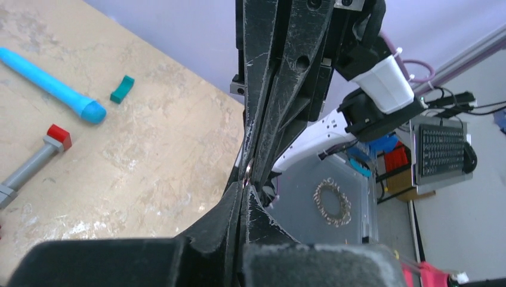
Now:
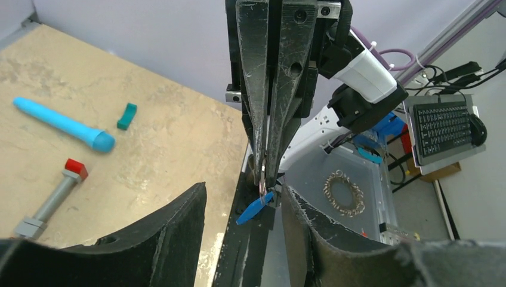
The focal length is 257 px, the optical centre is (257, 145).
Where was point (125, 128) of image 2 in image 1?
[118, 102]
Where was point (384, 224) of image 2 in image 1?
[367, 238]
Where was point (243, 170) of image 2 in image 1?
[237, 165]
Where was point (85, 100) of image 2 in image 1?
[78, 65]
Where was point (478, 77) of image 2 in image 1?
[472, 107]
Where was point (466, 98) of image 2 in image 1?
[463, 125]
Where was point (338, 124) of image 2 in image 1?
[346, 130]
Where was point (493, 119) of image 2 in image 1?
hidden
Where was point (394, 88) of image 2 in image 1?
[411, 100]
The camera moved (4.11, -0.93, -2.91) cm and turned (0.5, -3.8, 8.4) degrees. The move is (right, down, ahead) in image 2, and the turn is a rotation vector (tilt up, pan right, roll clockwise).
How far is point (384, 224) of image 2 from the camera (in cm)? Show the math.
Match in image 1: (367, 238)
Lens distortion: small
Without the rotation = (367, 238) rotated by (-0.5, 3.8, -8.4) degrees = (401, 225)
Parallax in x = 401 - 384 = 17 px
Pixels from centre = 401 - 257 = 144 px
Depth = (focal length · move right - pixels from centre · move ahead) / parallax = (257 · 4.11 - 144 · (-2.91)) / 17 = (1056.27 - (-419.04)) / 17 = 1475.31 / 17 = 86.8 cm
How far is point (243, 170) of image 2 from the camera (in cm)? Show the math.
Match in image 1: (237, 165)
Lens distortion: small
Without the rotation = (237, 165) rotated by (-0.5, 3.8, -8.4) degrees = (257, 169)
Parallax in x = 257 - 243 = 14 px
Pixels from centre = 257 - 257 = 0 px
Depth = (focal length · move right - pixels from centre · move ahead) / parallax = (257 · 4.11 - 0 · (-2.91)) / 14 = (1056.27 - 0) / 14 = 1056.27 / 14 = 75.4 cm
